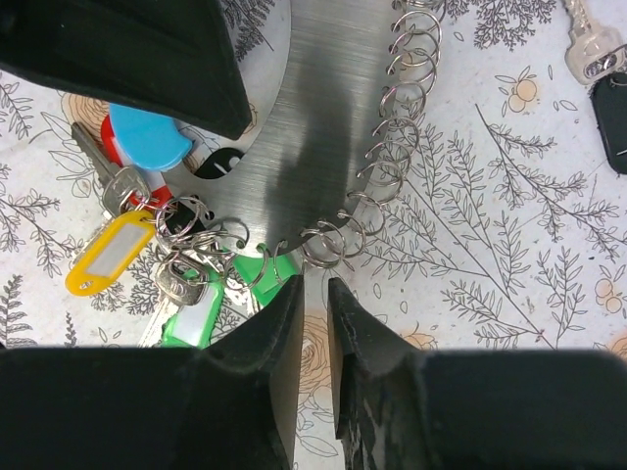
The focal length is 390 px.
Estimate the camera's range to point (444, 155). roughly 7.1 inches
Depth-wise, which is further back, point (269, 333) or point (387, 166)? point (387, 166)
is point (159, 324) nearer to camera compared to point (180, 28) nope
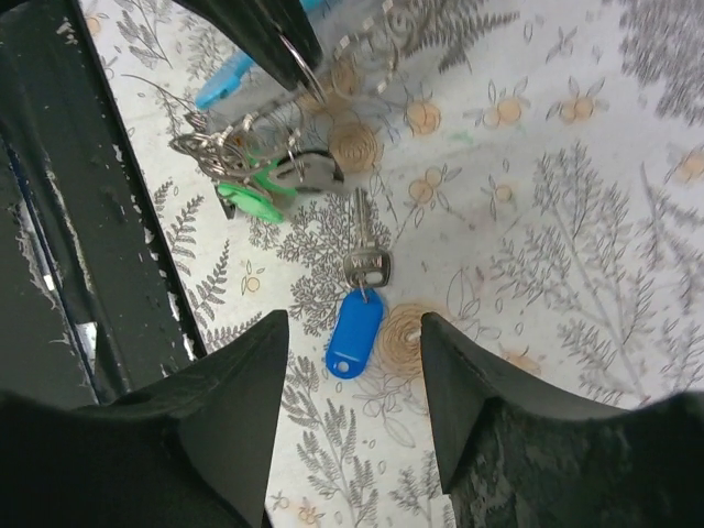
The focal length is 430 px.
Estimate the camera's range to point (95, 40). roughly 9.4 inches
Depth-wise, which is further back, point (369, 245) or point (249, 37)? point (369, 245)
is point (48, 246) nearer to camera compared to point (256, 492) nope
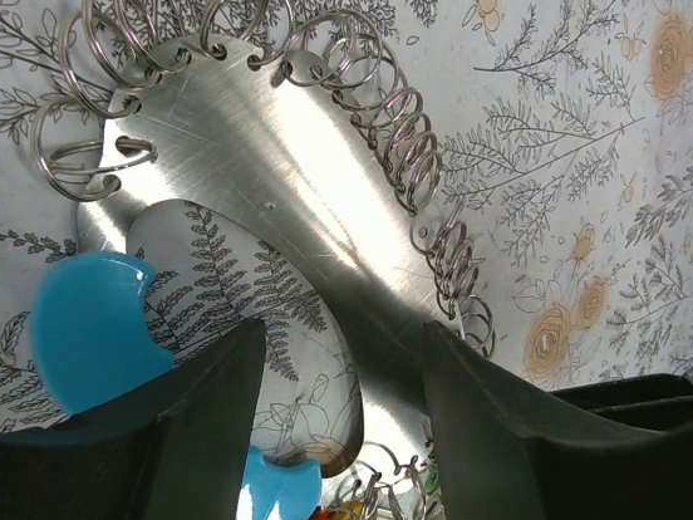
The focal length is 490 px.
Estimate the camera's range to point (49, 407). roughly 4.7 inches
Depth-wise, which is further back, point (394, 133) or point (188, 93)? point (394, 133)
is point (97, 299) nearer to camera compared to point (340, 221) yep
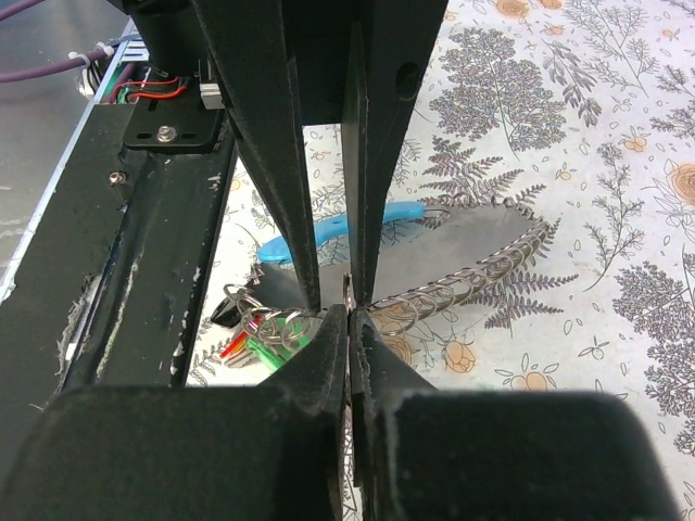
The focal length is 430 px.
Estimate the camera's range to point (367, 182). roughly 5.2 inches
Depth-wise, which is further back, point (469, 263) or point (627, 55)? point (627, 55)
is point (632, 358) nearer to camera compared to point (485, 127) yep
